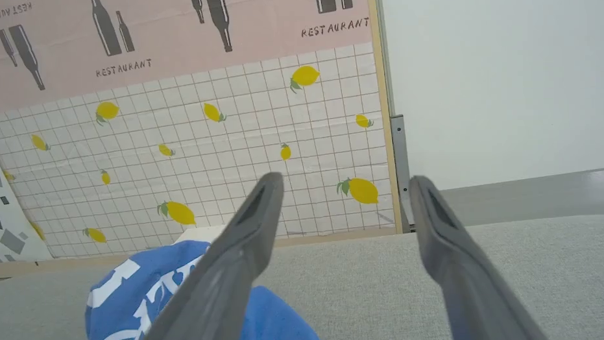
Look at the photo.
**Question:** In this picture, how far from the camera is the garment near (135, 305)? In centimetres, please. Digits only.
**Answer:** 27.2

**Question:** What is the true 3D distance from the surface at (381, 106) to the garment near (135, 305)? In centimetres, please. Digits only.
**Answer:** 69.6

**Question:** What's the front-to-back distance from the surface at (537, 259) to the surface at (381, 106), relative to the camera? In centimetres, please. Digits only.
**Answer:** 48.4

